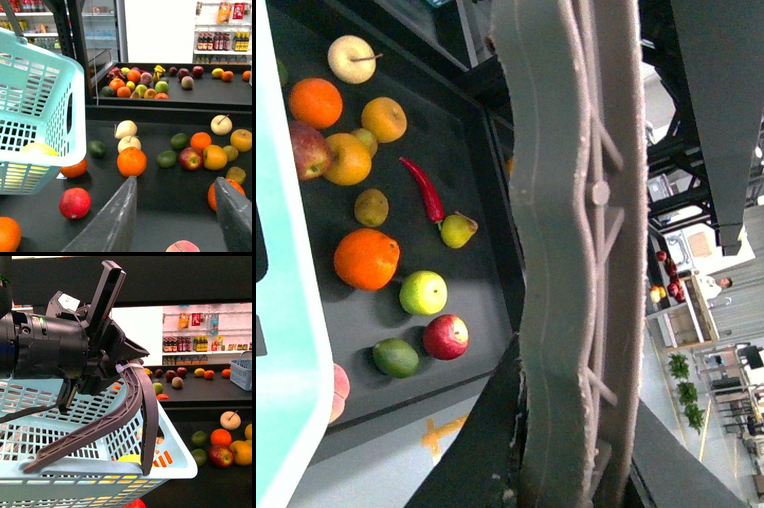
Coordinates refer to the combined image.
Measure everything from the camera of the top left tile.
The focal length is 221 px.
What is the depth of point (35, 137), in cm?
55.9
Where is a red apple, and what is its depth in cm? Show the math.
Pixel: (190, 158)
Opposite edges: (188, 147), (193, 170)
Size in the image = sqrt((193 - 188)**2 + (170 - 147)**2) = 24 px
Actual size ~ 7.9 cm
Depth = focal length * actual size / size in the image = 221 * 7.9 / 24 = 72.7 cm
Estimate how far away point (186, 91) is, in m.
1.576
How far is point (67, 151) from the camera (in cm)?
40.6
